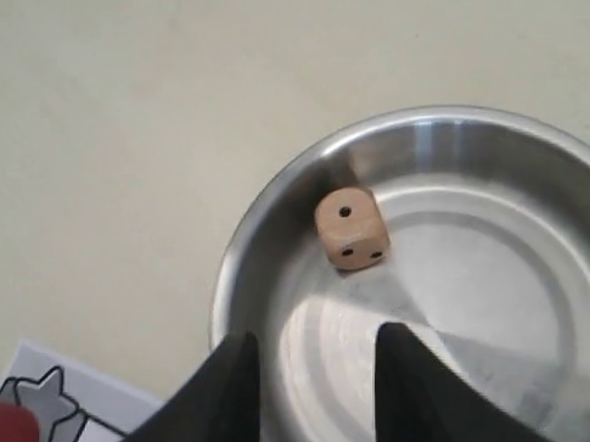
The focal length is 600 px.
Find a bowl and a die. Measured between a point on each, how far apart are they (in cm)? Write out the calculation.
Bowl: at (532, 255), depth: about 27.4 cm
Die: at (348, 218), depth: about 27.0 cm
Difference in the image plane: about 8.5 cm
Depth difference = 27.4 - 27.0 = 0.4 cm
Distance = sqrt(difference in the image plane^2 + depth difference^2) = sqrt(8.5^2 + 0.4^2) = 8.5 cm
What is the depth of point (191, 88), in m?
0.36
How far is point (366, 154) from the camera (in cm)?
27.9
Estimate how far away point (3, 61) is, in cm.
40.2
